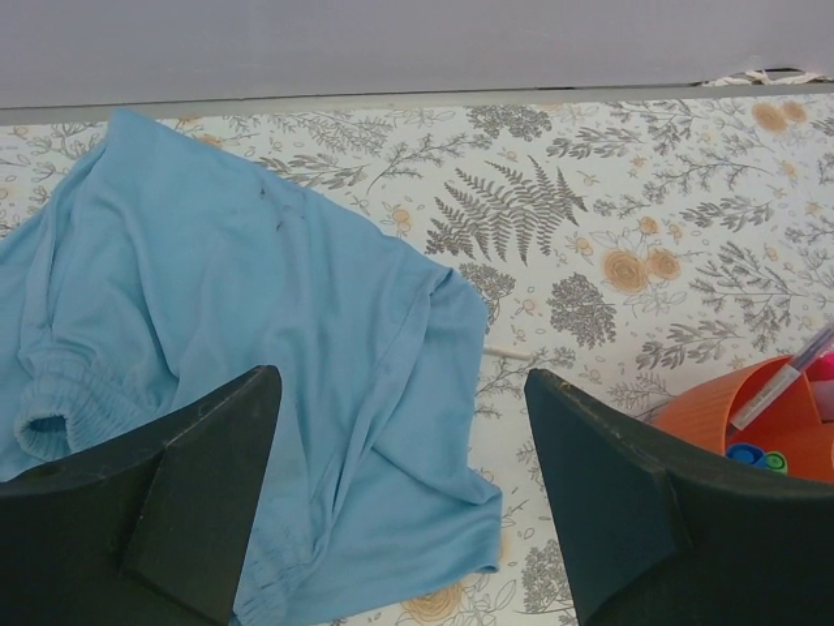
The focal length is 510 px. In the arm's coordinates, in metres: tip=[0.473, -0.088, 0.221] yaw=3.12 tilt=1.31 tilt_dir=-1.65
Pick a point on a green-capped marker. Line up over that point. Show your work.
Green-capped marker: pixel (777, 457)
Going straight down, the gripper lands at: (343, 468)
Gap right in the picture ≈ 0.205 m
Gap up in the picture ≈ -0.003 m
Picture right, in the arm's axes = (cos(yaw), sin(yaw)) = (cos(3.12), sin(3.12)) = (-1.000, 0.022)
Picture up, in the arm's axes = (-sin(yaw), cos(yaw)) = (-0.022, -1.000)
Move = gap right · picture right + gap up · picture up = 0.205 · (-1.000, 0.022) + (-0.003) · (-0.022, -1.000) = (-0.205, 0.008) m
New position = tip + move = (0.473, -0.088) + (-0.205, 0.008) = (0.268, -0.080) m
Length of the move = √((-0.205)² + 0.008²) = 0.205 m
Lined up to begin with (within 0.02 m)? 0.205 ≥ 0.02, so no
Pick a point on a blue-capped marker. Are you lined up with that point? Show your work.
Blue-capped marker: pixel (743, 449)
Going straight down, the gripper lands at: (343, 468)
Gap right in the picture ≈ 0.191 m
Gap up in the picture ≈ 0.001 m
Picture right, in the arm's axes = (cos(yaw), sin(yaw)) = (cos(3.12), sin(3.12)) = (-1.000, 0.022)
Picture up, in the arm's axes = (-sin(yaw), cos(yaw)) = (-0.022, -1.000)
Move = gap right · picture right + gap up · picture up = 0.191 · (-1.000, 0.022) + 0.001 · (-0.022, -1.000) = (-0.191, 0.003) m
New position = tip + move = (0.473, -0.088) + (-0.191, 0.003) = (0.282, -0.085) m
Length of the move = √((-0.191)² + 0.003²) = 0.191 m
Lined up (within 0.02 m)? 0.191 ≥ 0.02, so no
